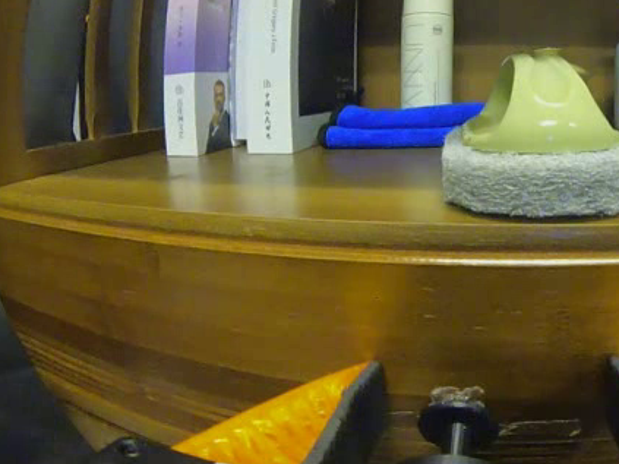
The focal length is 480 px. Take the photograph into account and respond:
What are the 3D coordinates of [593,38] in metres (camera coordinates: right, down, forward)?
(0.262, -0.218, 0.369)

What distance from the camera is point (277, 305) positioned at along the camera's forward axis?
0.16m

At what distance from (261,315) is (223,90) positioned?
24.8 cm

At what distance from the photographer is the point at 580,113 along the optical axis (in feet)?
0.44

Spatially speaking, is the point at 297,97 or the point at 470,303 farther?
the point at 297,97

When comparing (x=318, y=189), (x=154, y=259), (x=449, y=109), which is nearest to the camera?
(x=154, y=259)

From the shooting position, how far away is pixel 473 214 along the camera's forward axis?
0.487 ft

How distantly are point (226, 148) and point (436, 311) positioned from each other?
27.0cm

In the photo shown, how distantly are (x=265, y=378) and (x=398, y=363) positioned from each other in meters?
0.05

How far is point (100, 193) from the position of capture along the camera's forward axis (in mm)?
221

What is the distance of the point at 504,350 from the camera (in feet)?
0.43

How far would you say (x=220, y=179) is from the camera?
23.9cm

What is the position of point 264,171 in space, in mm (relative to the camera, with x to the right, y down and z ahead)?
(-25, -35, 255)

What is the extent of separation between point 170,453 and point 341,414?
0.05 metres

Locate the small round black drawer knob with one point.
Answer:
(455,461)

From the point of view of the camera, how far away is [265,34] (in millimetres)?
302

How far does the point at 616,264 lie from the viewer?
11.1 cm

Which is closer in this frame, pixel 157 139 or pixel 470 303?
pixel 470 303

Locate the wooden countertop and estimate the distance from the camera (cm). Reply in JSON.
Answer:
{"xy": [265, 198], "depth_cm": 19.3}
